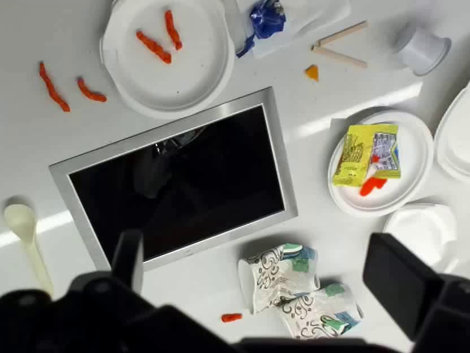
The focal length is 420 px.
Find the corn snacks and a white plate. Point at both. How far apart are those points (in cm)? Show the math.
Corn snacks: pixel (154, 46), depth ≈ 45.9 cm
White plate: pixel (200, 80), depth ≈ 48.6 cm
Offset across the image ≈ 6.0 cm
Depth offset = 48.6 − 45.9 = 2.7 cm
Distance = √(offset across the image² + depth offset²) = √(6.0² + 2.7²) = 6.6 cm
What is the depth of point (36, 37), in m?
0.443
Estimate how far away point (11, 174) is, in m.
0.495
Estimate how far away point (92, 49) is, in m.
0.457
